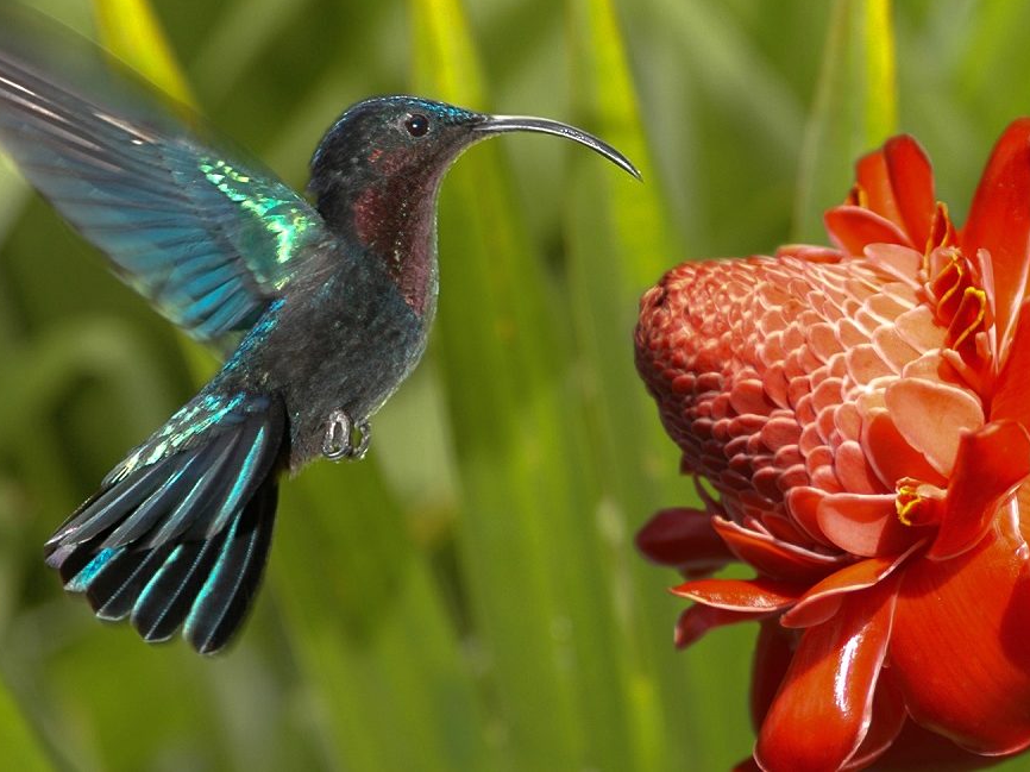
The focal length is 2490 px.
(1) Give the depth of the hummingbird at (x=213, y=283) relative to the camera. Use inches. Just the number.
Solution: 16.8
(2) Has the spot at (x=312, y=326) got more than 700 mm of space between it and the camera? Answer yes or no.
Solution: no
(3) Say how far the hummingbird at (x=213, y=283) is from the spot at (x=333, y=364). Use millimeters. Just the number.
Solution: 37
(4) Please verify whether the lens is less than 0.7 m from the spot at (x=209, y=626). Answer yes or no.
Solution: yes
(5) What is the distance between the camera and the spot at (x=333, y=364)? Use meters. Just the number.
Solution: 0.401
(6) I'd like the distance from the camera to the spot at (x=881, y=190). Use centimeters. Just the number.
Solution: 43.8
